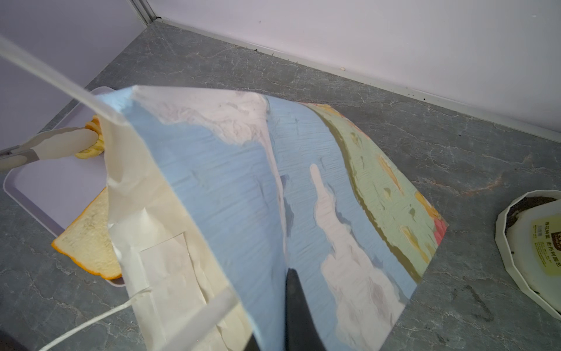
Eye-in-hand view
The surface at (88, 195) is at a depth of 371 millimetres.
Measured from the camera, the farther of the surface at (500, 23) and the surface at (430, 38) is the surface at (430, 38).
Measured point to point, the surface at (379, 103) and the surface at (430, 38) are 117 millimetres apart.
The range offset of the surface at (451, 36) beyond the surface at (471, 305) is 56 millimetres.
